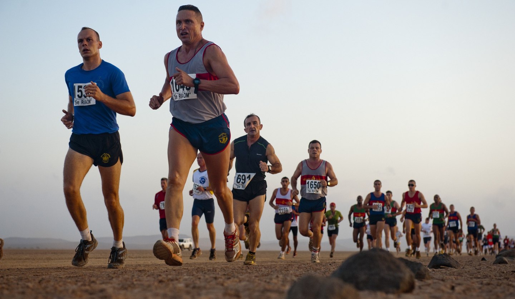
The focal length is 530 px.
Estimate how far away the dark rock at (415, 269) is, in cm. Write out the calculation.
Opposite edges: (398, 258), (430, 278)
Physical size ≈ 32.9 cm
Size in pixels = sqrt((430 - 398)^2 + (278 - 258)^2) = 38 px
Distance from the camera = focal length * physical size / size in pixels = 530 * 32.9 / 38 = 458.9 cm
